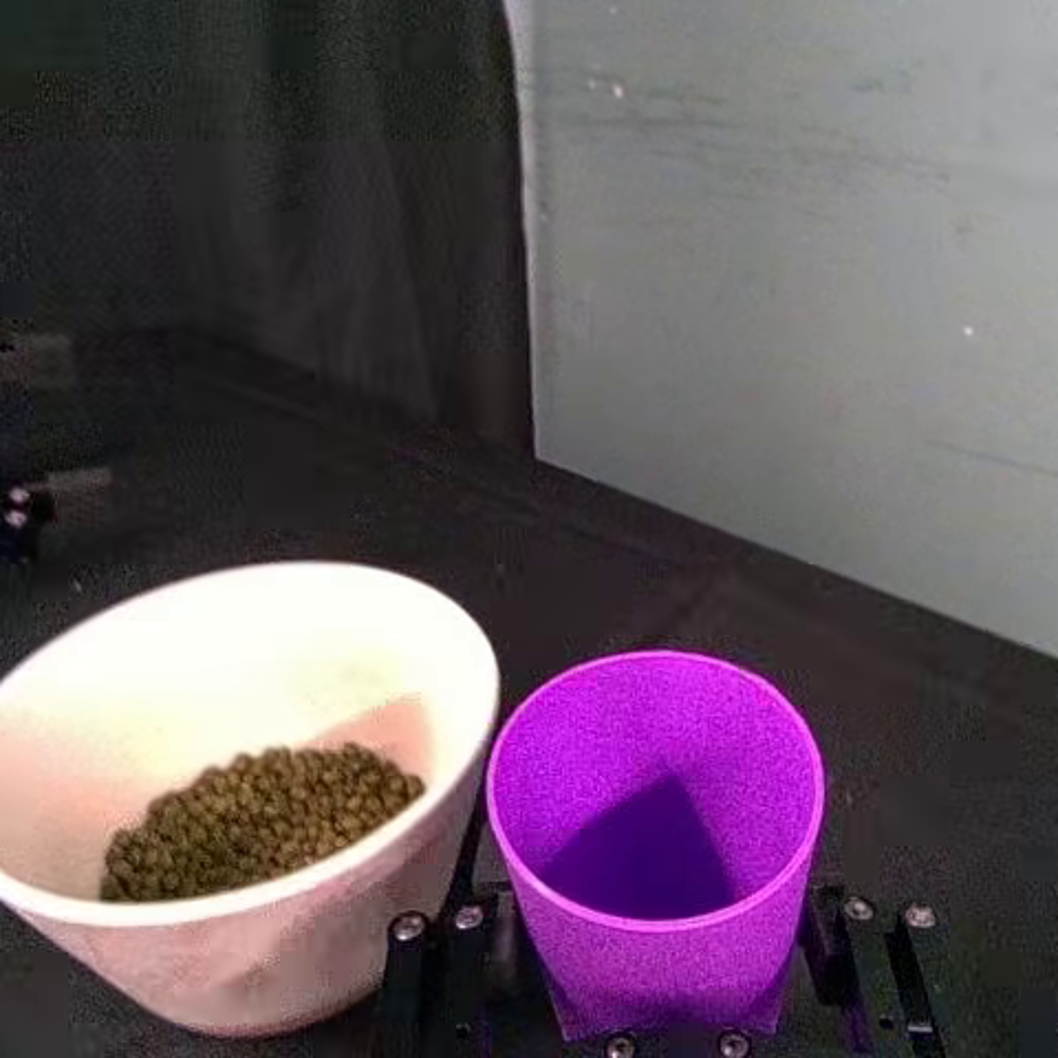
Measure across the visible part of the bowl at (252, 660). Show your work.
Physical size: about 13.0 cm
Edge pixels: (92, 967), (378, 570)
Size in the image = sqrt((378 - 92)^2 + (967 - 570)^2) = 489 px
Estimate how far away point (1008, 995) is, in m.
0.24
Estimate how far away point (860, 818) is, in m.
0.30
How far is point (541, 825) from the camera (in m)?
0.16
